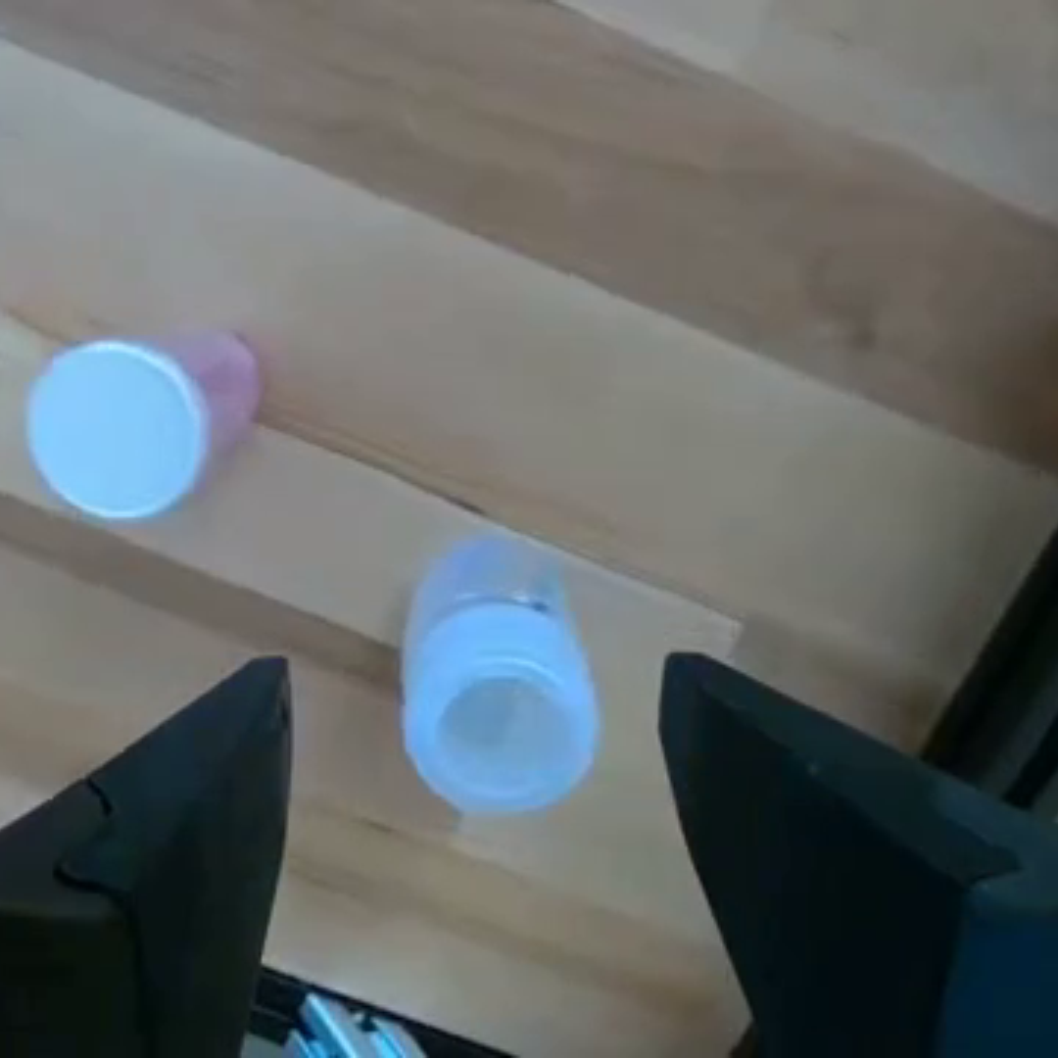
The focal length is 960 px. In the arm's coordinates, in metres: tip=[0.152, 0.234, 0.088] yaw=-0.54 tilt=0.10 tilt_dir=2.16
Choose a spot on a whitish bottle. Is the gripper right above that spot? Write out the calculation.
Whitish bottle: at (498, 692)
Spot straight below the gripper: (495, 470)
Gap right in the image ≈ 0.002 m
Gap up in the image ≈ -0.019 m
Image right, in the arm's axes = (cos(yaw), sin(yaw)) = (cos(-0.54), sin(-0.54)) = (0.858, -0.514)
Image up, in the arm's axes = (-sin(yaw), cos(yaw)) = (0.514, 0.858)
Move = gap right × image right + gap up × image up = 0.002 × (0.858, -0.514) + (-0.019) × (0.514, 0.858) = (-0.008, -0.017) m
Goal = tip + move = (0.152, 0.234) + (-0.008, -0.017) = (0.144, 0.217) m
Length of the move = √((-0.008)² + (-0.017)²) = 0.019 m
Lined up (within 0.02 m)? 0.019 < 0.02, so yes
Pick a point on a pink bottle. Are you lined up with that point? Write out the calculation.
Pink bottle: at (139, 427)
Spot straight below the gripper: (495, 470)
Gap right in the image ≈ -0.053 m
Gap up in the image ≈ 0.022 m
Image right, in the arm's axes = (cos(yaw), sin(yaw)) = (cos(-0.54), sin(-0.54)) = (0.858, -0.514)
Image up, in the arm's axes = (-sin(yaw), cos(yaw)) = (0.514, 0.858)
Move = gap right × image right + gap up × image up = -0.053 × (0.858, -0.514) + 0.022 × (0.514, 0.858) = (-0.034, 0.046) m
Goal = tip + move = (0.152, 0.234) + (-0.034, 0.046) = (0.118, 0.280) m
Length of the move = √((-0.034)² + 0.046²) = 0.057 m
Lined up (within 0.02 m)? 0.057 ≥ 0.02, so no
